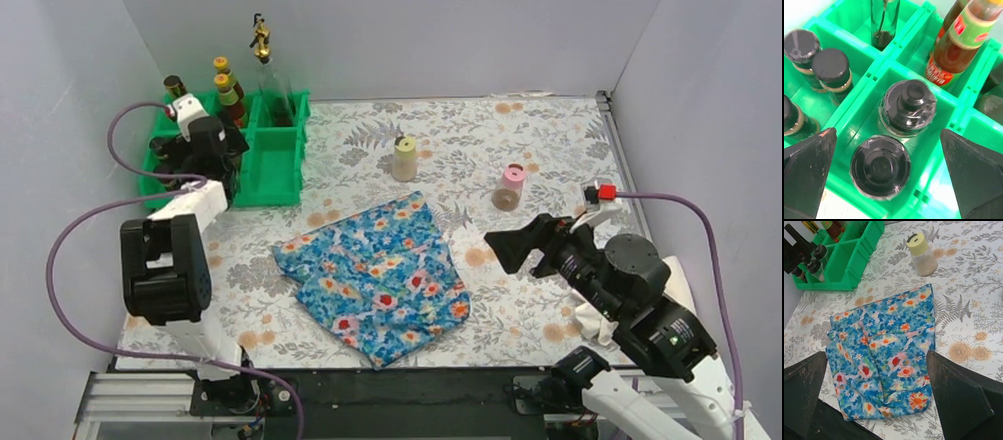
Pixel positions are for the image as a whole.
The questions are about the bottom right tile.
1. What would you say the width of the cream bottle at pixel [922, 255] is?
~5.4 centimeters
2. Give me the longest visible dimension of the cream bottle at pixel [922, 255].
~11.5 centimeters
